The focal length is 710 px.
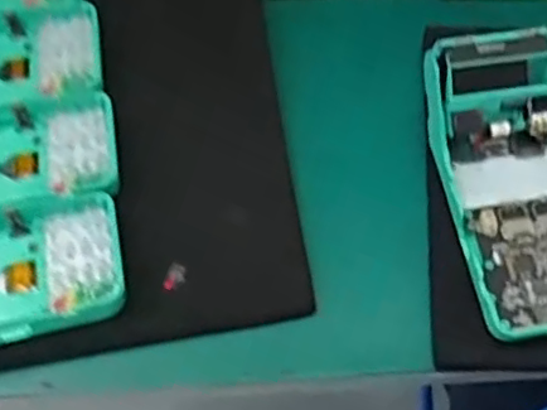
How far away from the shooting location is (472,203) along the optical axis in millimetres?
399

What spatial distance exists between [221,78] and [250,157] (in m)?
0.116

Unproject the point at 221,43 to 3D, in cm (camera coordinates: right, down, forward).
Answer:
(-4.4, -14.1, 63.9)

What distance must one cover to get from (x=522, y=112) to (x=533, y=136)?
2.0 cm

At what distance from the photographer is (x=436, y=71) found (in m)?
0.394

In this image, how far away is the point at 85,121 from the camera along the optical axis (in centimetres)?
45.6

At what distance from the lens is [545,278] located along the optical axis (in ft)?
1.206

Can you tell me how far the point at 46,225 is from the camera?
42.2 centimetres

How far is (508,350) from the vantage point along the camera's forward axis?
359 millimetres

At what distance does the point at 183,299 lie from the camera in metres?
0.396

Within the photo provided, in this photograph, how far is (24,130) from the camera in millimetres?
461

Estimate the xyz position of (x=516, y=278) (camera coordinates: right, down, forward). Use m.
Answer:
(0.133, 0.040, 0.372)

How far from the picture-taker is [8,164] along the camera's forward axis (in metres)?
0.450

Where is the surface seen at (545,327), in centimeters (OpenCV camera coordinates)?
(14.2, 6.4, 35.3)
